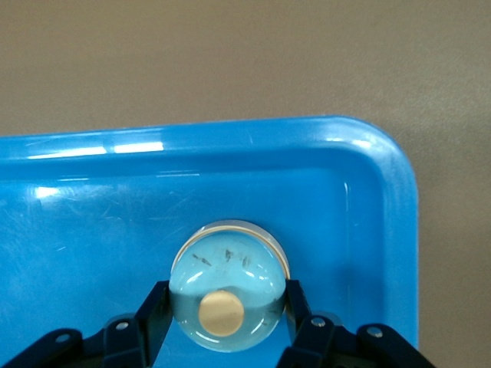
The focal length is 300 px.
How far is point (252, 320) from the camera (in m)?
0.131
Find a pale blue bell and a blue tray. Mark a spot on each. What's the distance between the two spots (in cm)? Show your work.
Pale blue bell: pixel (228, 287), depth ≈ 12.9 cm
Blue tray: pixel (387, 229), depth ≈ 12.9 cm
Offset across the image ≈ 7.4 cm
Depth offset = 12.9 - 12.9 = 0.0 cm
Total distance = √(offset across the image² + depth offset²) = √(7.4² + 0.0²) = 7.4 cm
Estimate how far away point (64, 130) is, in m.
0.179
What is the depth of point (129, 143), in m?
0.138
